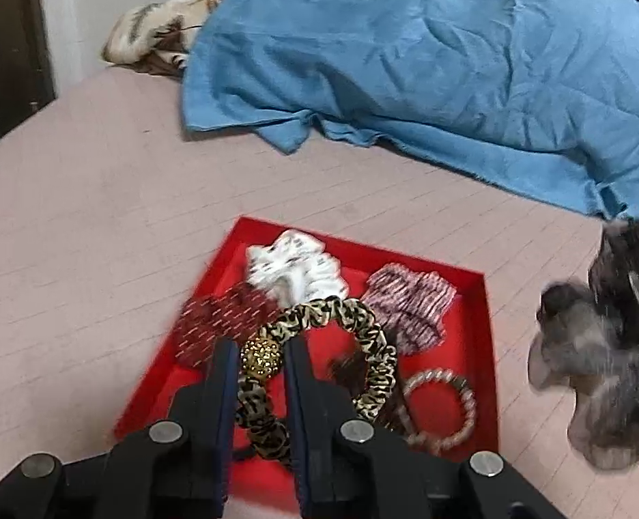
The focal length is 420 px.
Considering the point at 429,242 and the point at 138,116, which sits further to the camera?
the point at 138,116

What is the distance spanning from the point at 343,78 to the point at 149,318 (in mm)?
432

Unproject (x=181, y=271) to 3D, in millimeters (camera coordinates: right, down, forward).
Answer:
(-124, 11, 365)

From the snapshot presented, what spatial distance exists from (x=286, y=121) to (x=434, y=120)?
0.22 m

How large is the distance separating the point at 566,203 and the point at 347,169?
13.52 inches

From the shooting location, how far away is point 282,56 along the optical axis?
57.1 cm

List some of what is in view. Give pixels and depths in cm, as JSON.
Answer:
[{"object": "shallow red tray", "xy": [481, 331], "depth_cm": 33.3}, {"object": "leopard-print scrunchie", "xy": [369, 349], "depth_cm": 13.6}]

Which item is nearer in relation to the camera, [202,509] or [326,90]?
[202,509]

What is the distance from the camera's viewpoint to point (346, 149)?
584 mm

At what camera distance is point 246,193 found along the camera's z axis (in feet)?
1.54

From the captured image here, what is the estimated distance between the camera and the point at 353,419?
3.35 inches

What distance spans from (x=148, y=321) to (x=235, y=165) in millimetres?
260

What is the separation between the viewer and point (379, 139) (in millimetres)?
620

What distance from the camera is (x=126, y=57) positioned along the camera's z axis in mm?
693

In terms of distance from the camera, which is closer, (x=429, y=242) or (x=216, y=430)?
(x=216, y=430)

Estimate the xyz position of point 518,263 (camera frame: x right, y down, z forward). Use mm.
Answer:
(229, 6, 442)

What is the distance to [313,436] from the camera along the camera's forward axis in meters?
0.08

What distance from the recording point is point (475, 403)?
0.29 meters
